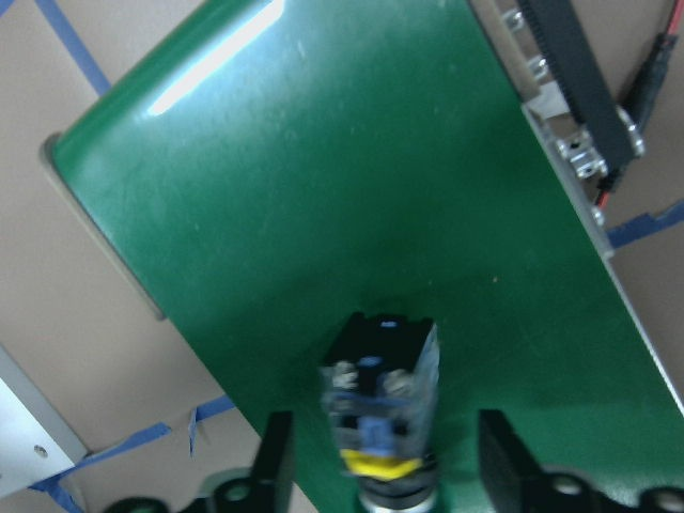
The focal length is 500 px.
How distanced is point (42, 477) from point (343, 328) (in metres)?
0.320

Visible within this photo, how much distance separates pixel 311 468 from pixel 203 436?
0.469 ft

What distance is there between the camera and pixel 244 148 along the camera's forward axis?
16.3 cm

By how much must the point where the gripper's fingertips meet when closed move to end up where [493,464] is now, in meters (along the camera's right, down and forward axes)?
(0.028, -0.001, -0.024)

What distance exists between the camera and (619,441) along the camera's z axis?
172 mm

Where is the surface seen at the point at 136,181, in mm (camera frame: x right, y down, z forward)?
(-74, -27, 176)

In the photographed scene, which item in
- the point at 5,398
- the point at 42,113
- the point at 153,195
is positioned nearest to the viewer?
the point at 153,195

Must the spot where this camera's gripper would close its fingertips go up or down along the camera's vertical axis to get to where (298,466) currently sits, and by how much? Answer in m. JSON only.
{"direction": "down", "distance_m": 0.030}

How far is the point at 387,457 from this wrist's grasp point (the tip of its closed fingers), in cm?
0.7

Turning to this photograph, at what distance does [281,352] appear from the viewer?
7.46 inches

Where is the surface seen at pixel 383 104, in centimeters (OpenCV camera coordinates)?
(1.1, -4.6, 14.8)

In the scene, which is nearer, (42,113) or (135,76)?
(135,76)

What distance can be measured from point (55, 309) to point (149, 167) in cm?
19.2

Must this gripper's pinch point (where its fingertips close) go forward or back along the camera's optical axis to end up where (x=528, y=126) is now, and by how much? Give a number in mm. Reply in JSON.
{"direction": "back", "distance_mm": 19}

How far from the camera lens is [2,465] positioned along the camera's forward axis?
0.366 meters

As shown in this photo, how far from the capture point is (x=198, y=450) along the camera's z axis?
33.1cm

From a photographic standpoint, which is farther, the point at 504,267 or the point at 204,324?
the point at 204,324

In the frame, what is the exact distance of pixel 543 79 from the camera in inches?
6.01

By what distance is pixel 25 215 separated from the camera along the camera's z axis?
29.0 cm

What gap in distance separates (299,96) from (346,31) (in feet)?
0.077

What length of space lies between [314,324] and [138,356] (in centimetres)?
18.0

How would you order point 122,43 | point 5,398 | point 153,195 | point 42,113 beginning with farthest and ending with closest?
1. point 5,398
2. point 42,113
3. point 122,43
4. point 153,195

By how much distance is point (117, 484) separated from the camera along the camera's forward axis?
14.35 inches

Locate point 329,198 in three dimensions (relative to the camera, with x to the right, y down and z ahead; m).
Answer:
(-0.005, -0.020, 0.163)

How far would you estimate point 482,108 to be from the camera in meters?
0.142

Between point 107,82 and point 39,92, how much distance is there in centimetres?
4.3

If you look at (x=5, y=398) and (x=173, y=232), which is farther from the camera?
(x=5, y=398)
